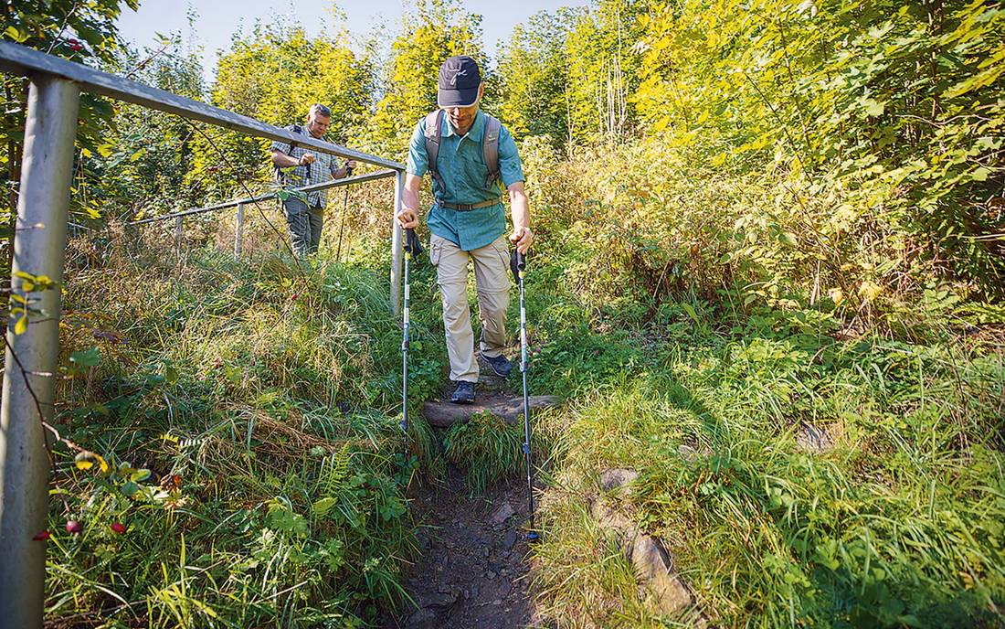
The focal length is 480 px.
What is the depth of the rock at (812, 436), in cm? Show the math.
Edge pixels: (796, 438), (831, 438)
Real span ≈ 18.9 cm
Span in the image = 831 - 796 = 35 px
Depth = focal length * real span / span in the image = 480 * 18.9 / 35 = 259.2 cm
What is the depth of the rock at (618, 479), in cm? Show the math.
Edge pixels: (599, 480), (638, 475)
Real span ≈ 21.0 cm
Span in the image = sqrt((638 - 599)^2 + (480 - 475)^2) = 39 px
Depth = focal length * real span / span in the image = 480 * 21.0 / 39 = 258.5 cm
